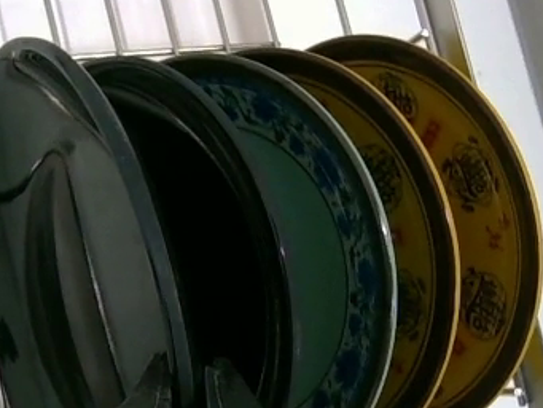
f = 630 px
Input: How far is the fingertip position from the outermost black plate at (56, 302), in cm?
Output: 7
